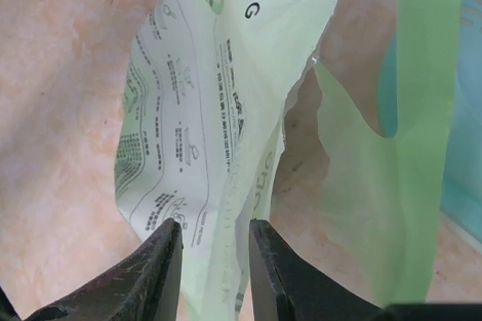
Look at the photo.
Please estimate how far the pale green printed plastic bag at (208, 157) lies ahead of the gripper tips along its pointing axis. 9.6 centimetres
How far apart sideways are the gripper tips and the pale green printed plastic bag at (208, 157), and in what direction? 0.8 centimetres to the left
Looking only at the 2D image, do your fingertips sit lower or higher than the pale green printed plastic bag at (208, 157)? lower
